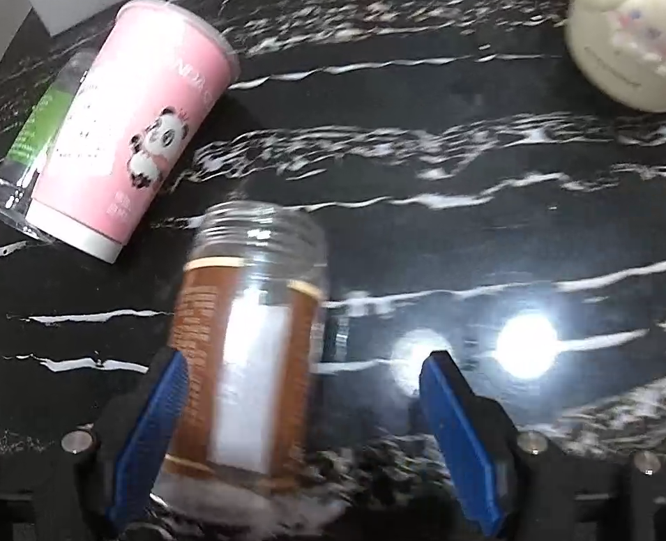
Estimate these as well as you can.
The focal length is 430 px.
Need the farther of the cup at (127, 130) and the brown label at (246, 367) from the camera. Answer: The cup.
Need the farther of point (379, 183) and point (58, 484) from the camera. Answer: Point (379, 183).
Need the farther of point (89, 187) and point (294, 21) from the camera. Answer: Point (294, 21).
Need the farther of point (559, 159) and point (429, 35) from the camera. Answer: Point (429, 35).
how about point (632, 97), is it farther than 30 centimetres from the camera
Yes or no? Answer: No.
